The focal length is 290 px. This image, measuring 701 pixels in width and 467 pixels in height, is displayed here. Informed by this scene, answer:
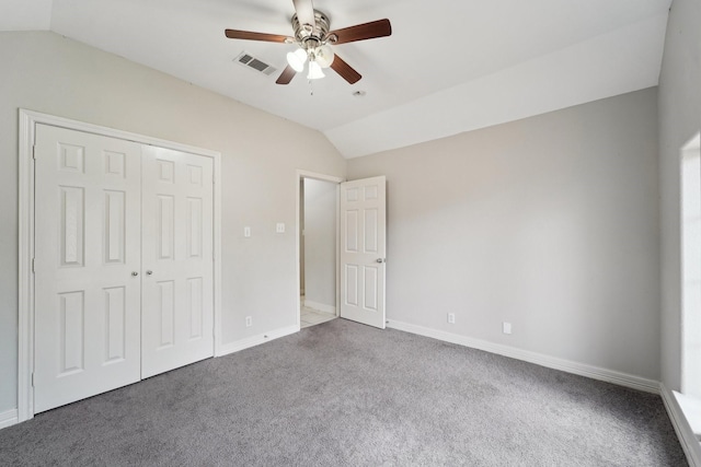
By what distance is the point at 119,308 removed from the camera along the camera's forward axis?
239cm

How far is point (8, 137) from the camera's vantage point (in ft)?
6.33

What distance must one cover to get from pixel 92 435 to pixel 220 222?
185cm

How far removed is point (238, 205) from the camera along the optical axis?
10.4ft

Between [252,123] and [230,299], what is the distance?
198 cm

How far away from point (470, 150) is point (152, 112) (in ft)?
10.5

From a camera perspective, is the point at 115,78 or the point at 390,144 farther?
the point at 390,144

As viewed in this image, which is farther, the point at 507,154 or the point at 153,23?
the point at 507,154

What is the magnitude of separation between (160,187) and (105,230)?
54 centimetres

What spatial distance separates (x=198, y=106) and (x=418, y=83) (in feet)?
7.14

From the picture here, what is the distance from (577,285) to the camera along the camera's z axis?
8.66 ft

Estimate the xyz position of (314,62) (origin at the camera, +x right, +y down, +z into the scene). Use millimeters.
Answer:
(-237, -1137, 1932)

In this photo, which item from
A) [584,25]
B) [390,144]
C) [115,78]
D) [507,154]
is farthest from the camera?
[390,144]

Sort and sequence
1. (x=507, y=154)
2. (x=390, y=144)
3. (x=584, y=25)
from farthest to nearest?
(x=390, y=144)
(x=507, y=154)
(x=584, y=25)

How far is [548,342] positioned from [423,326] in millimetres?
1312

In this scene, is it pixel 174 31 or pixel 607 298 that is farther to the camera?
pixel 607 298

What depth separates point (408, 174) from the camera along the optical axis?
3.83 metres

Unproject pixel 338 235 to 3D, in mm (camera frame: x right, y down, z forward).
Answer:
(-176, 34, 4449)

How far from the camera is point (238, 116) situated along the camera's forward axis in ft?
10.4

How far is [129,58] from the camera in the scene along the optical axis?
242 cm

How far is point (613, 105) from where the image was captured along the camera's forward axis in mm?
2479

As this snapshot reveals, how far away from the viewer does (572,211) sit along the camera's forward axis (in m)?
2.67

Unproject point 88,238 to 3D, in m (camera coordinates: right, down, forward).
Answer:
(-2.03, 0.04, 2.24)
